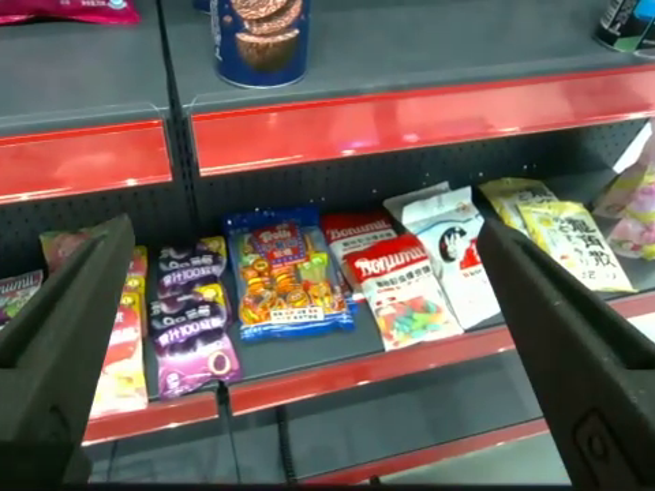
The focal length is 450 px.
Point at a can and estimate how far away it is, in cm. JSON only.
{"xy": [258, 26], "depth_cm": 27.6}
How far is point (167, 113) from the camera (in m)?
0.285
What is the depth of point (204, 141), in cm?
28.7
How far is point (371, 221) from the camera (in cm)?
77.5
